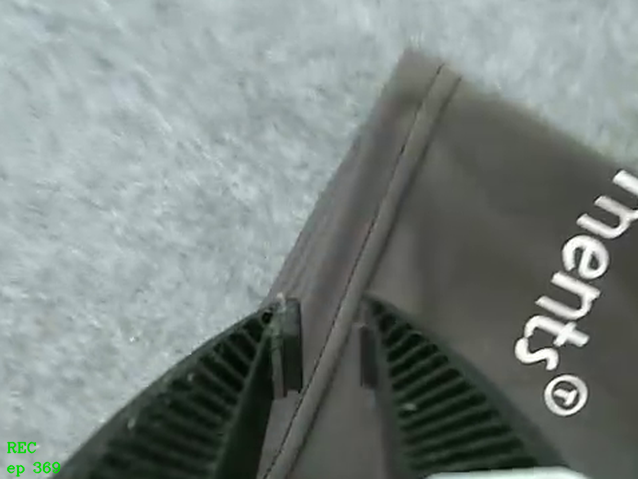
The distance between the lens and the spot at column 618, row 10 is 17.2 cm.
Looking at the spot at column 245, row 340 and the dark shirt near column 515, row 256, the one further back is the dark shirt near column 515, row 256.
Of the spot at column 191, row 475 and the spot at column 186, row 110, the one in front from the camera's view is the spot at column 191, row 475.
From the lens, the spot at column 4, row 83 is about 17.9 cm away.
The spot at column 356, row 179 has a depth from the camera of 17.3 cm.
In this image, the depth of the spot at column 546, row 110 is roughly 17.6 cm.
